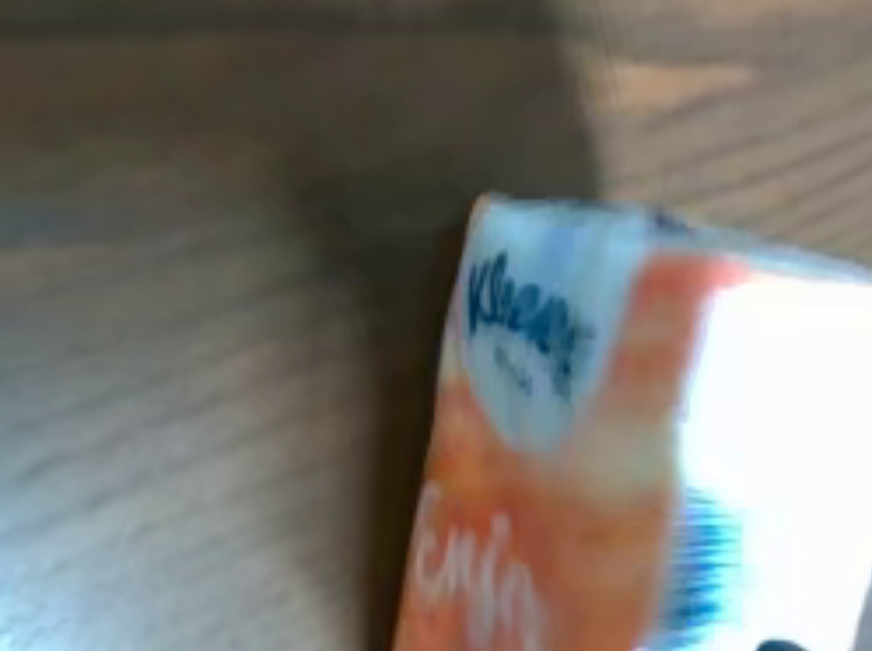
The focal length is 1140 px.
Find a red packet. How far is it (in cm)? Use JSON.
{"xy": [688, 379], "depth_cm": 9.7}
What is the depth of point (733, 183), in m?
0.170
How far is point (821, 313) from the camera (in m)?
0.096
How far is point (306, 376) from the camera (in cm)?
13.4
